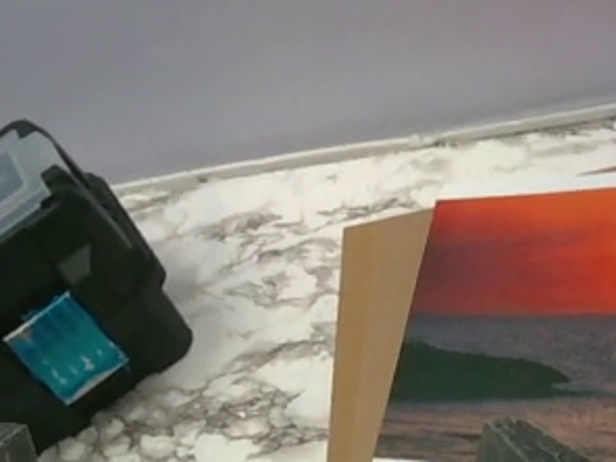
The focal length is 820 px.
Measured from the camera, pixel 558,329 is 0.621 meters away.
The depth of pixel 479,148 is 0.802 meters.
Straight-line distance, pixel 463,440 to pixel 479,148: 0.320 meters.
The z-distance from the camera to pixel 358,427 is 0.629 meters.
